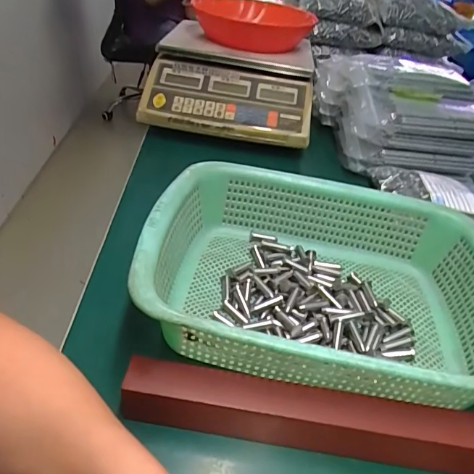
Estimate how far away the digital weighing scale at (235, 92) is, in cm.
67.0
